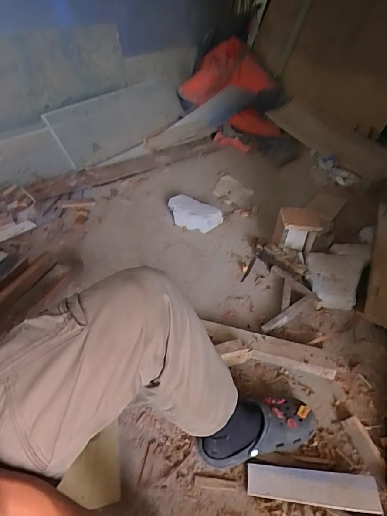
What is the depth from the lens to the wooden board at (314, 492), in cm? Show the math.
Opposite edges: (247, 482), (379, 496)
Actual size across the view ≈ 25.3 cm
Apparent size = sqrt((379 - 247)^2 + (496 - 482)^2) = 133 px
Focal length ≈ 350 px
Distance from the camera = focal length * actual size / apparent size = 350 * 25.3 / 133 = 66.6 cm
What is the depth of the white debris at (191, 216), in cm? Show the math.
Opposite edges: (168, 201), (221, 223)
Actual size across the view ≈ 22.9 cm
Apparent size = sqrt((221 - 168)^2 + (223 - 201)^2) = 57 px
Distance from the camera = focal length * actual size / apparent size = 350 * 22.9 / 57 = 140.6 cm
